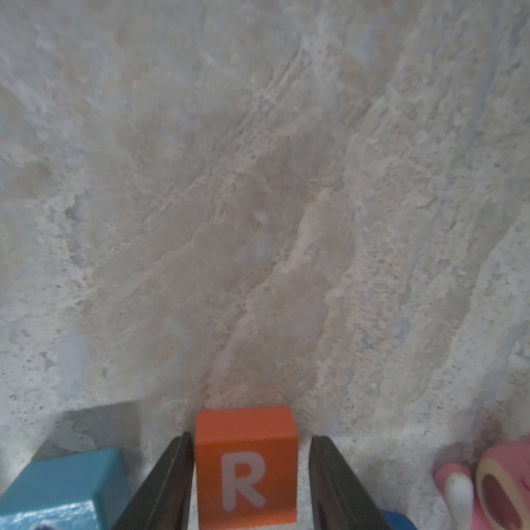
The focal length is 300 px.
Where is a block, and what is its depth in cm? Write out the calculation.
Pixel: (246, 440)
Opposite edges: (196, 471), (297, 465)
Size in the image = sqrt((297 - 196)**2 + (471 - 465)**2) = 101 px
Physical size ~ 3.0 cm
Distance from the camera = focal length * physical size / size in the image = 300 * 3.0 / 101 = 8.9 cm
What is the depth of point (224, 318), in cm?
9.6
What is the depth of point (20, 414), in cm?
9.3
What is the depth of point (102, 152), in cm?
8.4
